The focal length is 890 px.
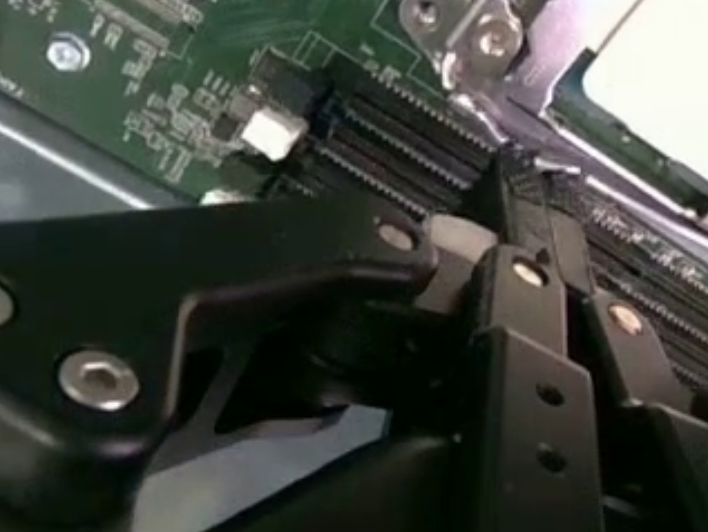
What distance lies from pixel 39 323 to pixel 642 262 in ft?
0.440

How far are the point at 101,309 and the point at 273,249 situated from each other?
0.024 meters

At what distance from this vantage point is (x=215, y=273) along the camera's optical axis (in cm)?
9.1

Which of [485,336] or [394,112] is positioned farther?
[394,112]

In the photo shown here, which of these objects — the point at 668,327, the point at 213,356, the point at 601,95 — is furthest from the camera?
the point at 668,327

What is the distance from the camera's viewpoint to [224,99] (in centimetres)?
17.7

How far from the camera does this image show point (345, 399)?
0.111 m

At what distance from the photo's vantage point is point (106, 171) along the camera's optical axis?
0.615 feet

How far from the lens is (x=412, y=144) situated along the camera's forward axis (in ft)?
0.566

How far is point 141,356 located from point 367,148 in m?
0.103

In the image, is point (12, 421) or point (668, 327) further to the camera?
point (668, 327)

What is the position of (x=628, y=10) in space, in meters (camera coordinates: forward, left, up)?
(0.146, -0.047, 0.044)

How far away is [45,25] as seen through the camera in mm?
175

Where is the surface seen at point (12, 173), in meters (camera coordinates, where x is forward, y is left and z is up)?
(0.176, 0.064, 0.018)

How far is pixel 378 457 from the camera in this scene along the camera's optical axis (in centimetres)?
8.4

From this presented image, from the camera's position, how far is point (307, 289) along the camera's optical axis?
9.9 cm

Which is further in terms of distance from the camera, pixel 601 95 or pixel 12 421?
pixel 601 95

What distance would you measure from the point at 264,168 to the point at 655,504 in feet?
0.326

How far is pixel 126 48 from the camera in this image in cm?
17.5

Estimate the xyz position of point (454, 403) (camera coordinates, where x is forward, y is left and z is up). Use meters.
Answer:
(0.096, -0.011, -0.015)

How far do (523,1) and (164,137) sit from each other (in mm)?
78

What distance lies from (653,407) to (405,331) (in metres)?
0.031

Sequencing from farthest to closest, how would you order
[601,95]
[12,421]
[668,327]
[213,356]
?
[668,327] → [601,95] → [213,356] → [12,421]
